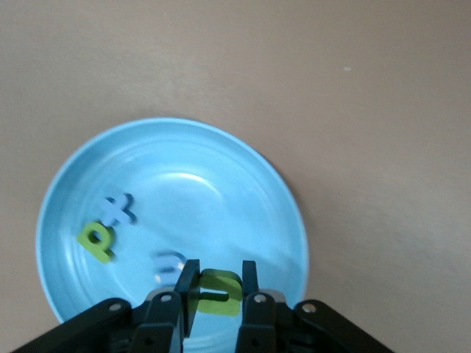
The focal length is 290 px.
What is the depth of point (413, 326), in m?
0.221
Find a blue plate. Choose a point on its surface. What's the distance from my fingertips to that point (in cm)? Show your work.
Where the fingertips would meet: pixel (219, 287), depth ≈ 16.4 cm
Blue plate: pixel (211, 202), depth ≈ 21.9 cm
Forward = object depth - fingertip depth = 21.9 - 16.4 = 5.5 cm
Right of the fingertips ≈ -1.0 cm
Down from the fingertips ≈ -4.5 cm
Total distance = √(forward² + right² + down²) = √(5.5² + (-1.0)² + (-4.5)²) = 7.2 cm
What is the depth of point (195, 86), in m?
0.217
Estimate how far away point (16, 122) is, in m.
0.230
